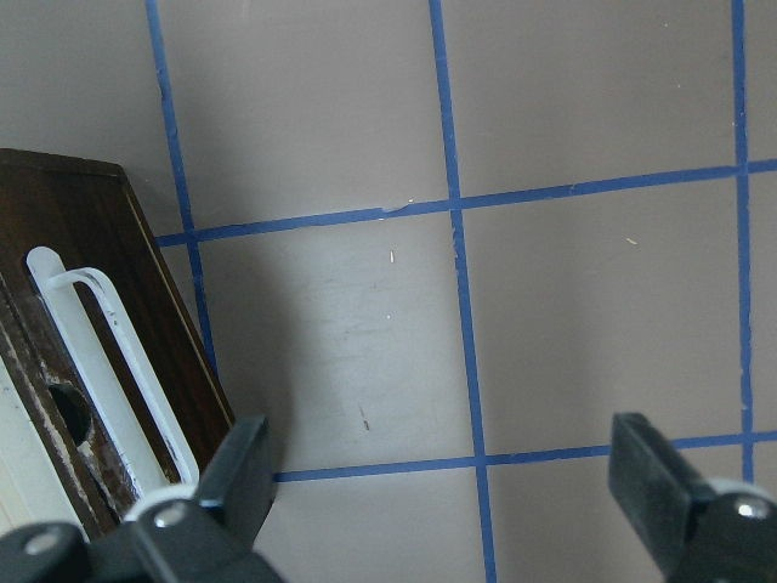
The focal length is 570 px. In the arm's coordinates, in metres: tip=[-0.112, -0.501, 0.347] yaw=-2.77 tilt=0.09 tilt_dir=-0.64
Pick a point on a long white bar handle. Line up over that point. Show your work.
Long white bar handle: at (55, 282)
Going straight down, the gripper lands at: (438, 281)
Offset right in the picture ~ -0.232 m
Offset up in the picture ~ 0.021 m
Picture right, in the arm's axes = (cos(yaw), sin(yaw)) = (cos(-2.77), sin(-2.77)) = (-0.932, -0.363)
Picture up, in the arm's axes = (-sin(yaw), cos(yaw)) = (0.363, -0.932)
Move = offset right * picture right + offset up * picture up = -0.232 * (-0.932, -0.363) + 0.021 * (0.363, -0.932) = (0.224, 0.065) m
Goal = tip + move = (-0.112, -0.501) + (0.224, 0.065) = (0.112, -0.436) m
Length of the move = sqrt(0.224**2 + 0.065**2) = 0.233 m
Lined up before moving (within 0.02 m)? 0.233 >= 0.02, so no
